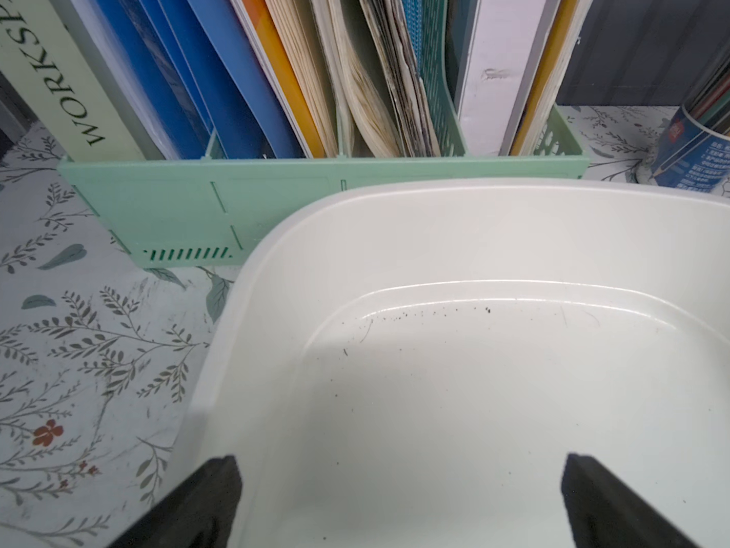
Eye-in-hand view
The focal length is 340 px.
Point (200, 542) appears at a camera distance of 8.5 cm.
The z-distance from the camera to point (662, 119) is 39.8 cm.
The z-distance from the camera to point (579, 280) is 23.2 cm.
From the viewpoint of this photo, point (467, 170) is 21.6 cm away.
